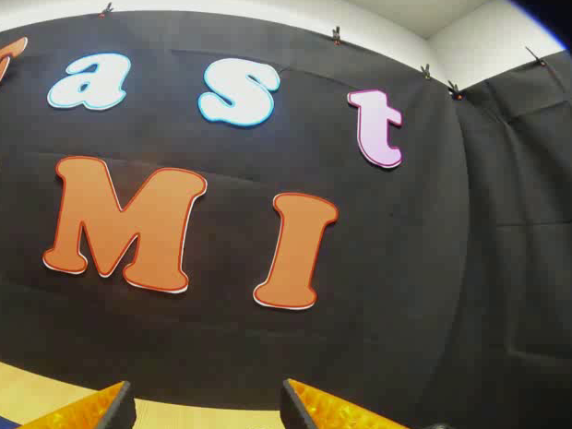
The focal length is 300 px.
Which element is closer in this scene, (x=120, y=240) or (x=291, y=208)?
(x=120, y=240)

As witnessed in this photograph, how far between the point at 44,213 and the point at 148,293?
304 millimetres

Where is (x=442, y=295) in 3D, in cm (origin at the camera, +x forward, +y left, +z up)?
(74.5, -47.1, -23.4)

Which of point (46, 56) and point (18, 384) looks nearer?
point (18, 384)

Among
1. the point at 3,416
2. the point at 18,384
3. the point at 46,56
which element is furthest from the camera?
the point at 46,56

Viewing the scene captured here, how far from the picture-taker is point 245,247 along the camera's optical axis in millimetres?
590

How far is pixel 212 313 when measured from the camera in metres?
0.562

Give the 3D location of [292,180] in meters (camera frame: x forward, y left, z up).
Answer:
(0.639, -0.017, 0.083)

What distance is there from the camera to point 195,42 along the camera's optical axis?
615 millimetres

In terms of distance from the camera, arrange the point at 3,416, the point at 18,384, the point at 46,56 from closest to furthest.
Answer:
the point at 3,416 < the point at 18,384 < the point at 46,56

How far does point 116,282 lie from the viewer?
506 millimetres

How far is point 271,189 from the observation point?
0.621 meters

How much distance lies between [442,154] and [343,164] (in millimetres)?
373

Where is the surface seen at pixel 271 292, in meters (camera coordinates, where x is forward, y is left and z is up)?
(0.603, 0.026, -0.186)

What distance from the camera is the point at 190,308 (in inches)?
21.60

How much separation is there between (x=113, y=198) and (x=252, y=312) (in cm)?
39.3

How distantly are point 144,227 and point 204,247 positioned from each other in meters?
0.128

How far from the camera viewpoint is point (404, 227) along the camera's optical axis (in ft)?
2.373

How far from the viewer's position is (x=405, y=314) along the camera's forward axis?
0.710 metres

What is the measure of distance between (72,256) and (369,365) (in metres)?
0.784

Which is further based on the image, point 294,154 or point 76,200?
point 294,154

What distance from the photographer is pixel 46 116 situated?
0.483 metres

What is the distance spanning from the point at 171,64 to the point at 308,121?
35.7cm
